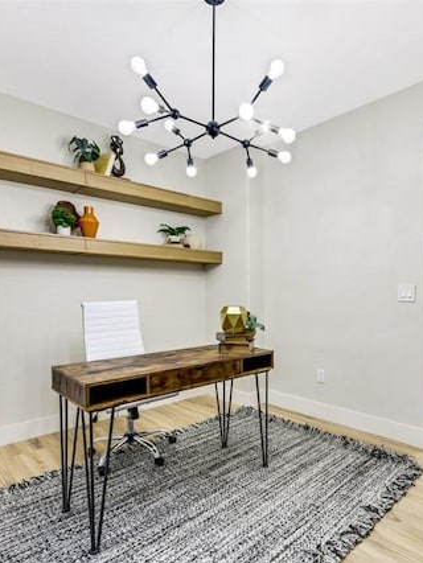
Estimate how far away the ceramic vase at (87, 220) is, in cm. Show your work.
Endpoints: (90, 205), (87, 237)
True span ≈ 27.7 cm
Apparent span = √((90 − 87)² + (237 − 205)²) = 32 px
Focal length ≈ 350 px
Distance from the camera = focal length × true span ÷ apparent span = 350 × 27.7 ÷ 32 = 303.0 cm
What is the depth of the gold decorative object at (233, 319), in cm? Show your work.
Endpoints: (233, 305), (233, 334)
True span ≈ 20.1 cm
Apparent span = 334 − 305 = 29 px
Distance from the camera = focal length × true span ÷ apparent span = 350 × 20.1 ÷ 29 = 242.6 cm
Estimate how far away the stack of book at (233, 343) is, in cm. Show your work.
Endpoints: (216, 338), (254, 339)
True span ≈ 27.0 cm
Apparent span = √((254 − 216)² + (339 − 338)²) = 38 px
Distance from the camera = focal length × true span ÷ apparent span = 350 × 27.0 ÷ 38 = 248.7 cm
